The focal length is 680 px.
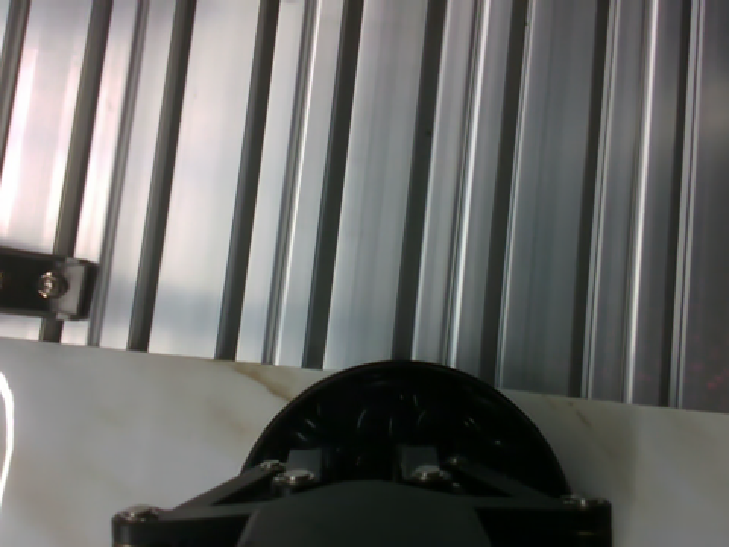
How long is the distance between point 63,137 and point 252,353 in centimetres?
13.6

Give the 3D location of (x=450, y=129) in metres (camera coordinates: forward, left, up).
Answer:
(0.322, -0.040, 0.068)

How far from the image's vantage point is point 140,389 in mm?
312

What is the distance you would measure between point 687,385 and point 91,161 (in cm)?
29.2

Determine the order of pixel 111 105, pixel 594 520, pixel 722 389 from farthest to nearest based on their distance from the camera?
pixel 111 105
pixel 722 389
pixel 594 520

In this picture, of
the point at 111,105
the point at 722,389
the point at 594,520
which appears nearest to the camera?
the point at 594,520

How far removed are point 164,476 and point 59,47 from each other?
8.15 inches

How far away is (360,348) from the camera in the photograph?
1.024 ft

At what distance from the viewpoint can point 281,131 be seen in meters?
0.324

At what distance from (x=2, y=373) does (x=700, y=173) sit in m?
0.332

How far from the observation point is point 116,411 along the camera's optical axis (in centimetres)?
31.1

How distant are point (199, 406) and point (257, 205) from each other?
0.095 meters

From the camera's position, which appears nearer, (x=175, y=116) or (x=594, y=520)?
(x=594, y=520)

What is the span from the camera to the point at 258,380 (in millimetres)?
310

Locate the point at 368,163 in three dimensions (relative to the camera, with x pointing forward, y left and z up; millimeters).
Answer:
(322, -2, 52)

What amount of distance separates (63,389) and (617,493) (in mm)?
250

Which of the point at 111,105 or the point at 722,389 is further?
the point at 111,105

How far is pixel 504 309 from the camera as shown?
1.026 feet

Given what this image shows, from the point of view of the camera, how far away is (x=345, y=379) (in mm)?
267

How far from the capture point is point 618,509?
30.0 cm

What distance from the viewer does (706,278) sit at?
1.023ft

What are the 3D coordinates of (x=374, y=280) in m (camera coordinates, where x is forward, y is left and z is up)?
(0.316, -0.005, -0.003)
